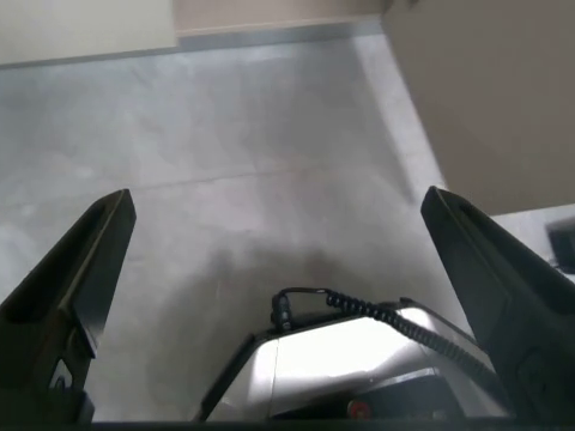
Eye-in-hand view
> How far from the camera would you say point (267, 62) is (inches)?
~32.2 in.
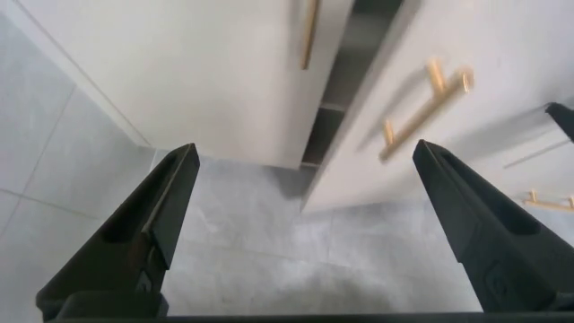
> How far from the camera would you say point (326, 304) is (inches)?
~30.5 in.
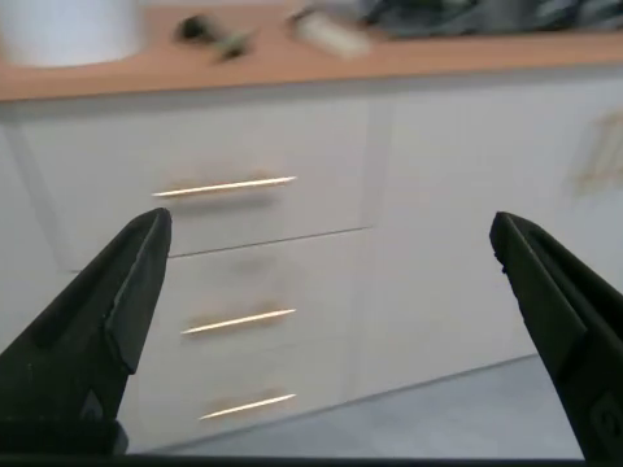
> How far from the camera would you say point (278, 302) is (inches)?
~27.5 in.
